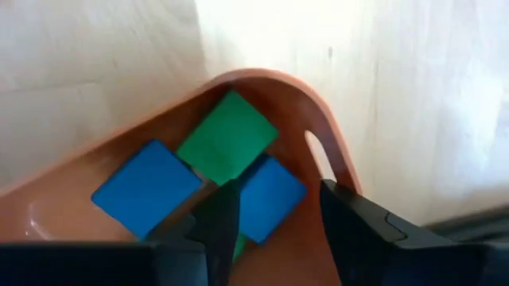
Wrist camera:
> If the two vertical halves of the frame changed places, would the part of the orange bin located at (50, 211) be found to the left of the centre line?
A: no B: yes
A
> If only the right half of the picture were blacked out, would the orange bin located at (50, 211) be mostly blacked out too?
A: no B: yes
A
